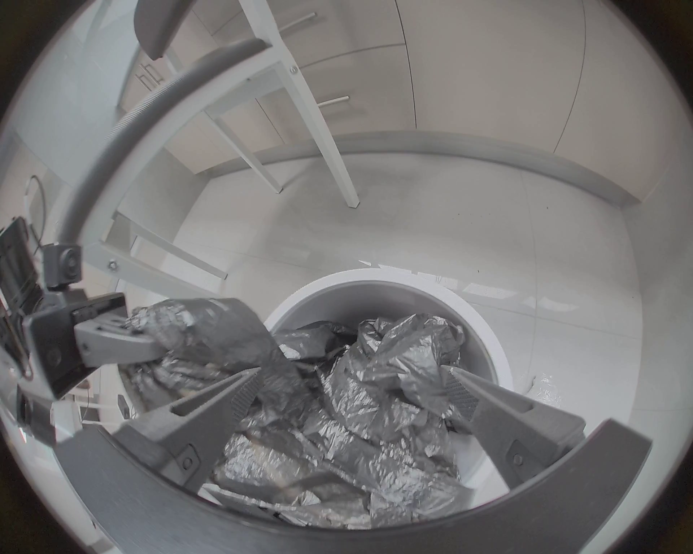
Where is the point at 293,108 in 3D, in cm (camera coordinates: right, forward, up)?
(-15.8, 42.4, 50.0)

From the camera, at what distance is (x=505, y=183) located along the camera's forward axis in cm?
39.3

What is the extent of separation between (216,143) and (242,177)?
222mm

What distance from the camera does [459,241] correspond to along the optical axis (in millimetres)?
387

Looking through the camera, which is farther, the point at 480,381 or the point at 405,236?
the point at 405,236

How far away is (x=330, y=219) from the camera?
0.523 m

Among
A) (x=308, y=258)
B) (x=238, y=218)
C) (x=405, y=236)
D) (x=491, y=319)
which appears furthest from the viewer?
(x=238, y=218)

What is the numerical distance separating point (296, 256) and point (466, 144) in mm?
602

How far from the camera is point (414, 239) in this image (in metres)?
0.423

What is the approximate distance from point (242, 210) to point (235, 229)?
0.329 feet

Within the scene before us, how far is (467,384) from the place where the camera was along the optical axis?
6.7 centimetres

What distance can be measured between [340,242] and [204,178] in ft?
3.794

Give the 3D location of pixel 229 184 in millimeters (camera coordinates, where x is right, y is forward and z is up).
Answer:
(-624, 836, 494)

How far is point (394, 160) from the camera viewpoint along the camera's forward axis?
0.534 meters

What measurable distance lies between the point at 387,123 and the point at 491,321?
1.785 ft

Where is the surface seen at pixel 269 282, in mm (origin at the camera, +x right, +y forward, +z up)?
(-218, 510, -14)

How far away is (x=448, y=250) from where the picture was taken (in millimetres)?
388

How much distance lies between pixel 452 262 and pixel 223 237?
0.801 meters

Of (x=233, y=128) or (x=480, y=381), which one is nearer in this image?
(x=480, y=381)

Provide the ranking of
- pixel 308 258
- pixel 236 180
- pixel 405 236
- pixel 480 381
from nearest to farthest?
pixel 480 381, pixel 405 236, pixel 308 258, pixel 236 180

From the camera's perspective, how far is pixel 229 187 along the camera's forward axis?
0.826 m

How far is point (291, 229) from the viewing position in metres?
0.557

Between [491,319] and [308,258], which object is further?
[308,258]
